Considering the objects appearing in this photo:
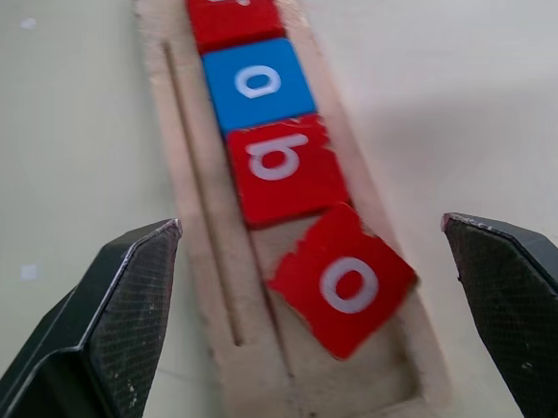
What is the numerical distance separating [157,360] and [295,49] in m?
0.11

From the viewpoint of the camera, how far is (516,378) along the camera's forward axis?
0.234 ft

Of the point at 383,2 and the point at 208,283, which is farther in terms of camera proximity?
the point at 383,2

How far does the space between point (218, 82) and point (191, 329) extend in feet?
0.25

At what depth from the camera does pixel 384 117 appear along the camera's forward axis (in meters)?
0.13

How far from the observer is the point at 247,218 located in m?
0.11

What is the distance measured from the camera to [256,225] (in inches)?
4.22

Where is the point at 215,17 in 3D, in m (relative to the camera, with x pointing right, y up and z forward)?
(-0.022, 0.067, 0.130)

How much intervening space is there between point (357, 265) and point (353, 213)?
1.4 cm

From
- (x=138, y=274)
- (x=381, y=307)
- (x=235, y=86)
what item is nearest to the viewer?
(x=138, y=274)

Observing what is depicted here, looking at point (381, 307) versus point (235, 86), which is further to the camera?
point (235, 86)

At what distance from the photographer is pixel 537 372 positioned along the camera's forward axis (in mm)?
66

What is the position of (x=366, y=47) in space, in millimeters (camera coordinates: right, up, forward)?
(33, 61, 142)

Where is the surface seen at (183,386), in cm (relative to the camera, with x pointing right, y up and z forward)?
(-2.6, -4.9, 10.4)

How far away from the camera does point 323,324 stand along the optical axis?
96 millimetres

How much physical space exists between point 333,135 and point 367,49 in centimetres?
4.3

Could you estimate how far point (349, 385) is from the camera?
10.4 cm

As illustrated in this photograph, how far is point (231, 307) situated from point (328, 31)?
0.11 metres

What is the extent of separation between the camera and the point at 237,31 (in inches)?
5.06

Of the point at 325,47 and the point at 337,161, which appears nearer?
the point at 337,161

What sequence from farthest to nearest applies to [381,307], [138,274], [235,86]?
[235,86] > [381,307] > [138,274]

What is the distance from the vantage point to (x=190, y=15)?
0.13 metres

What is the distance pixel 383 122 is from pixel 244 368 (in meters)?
0.09
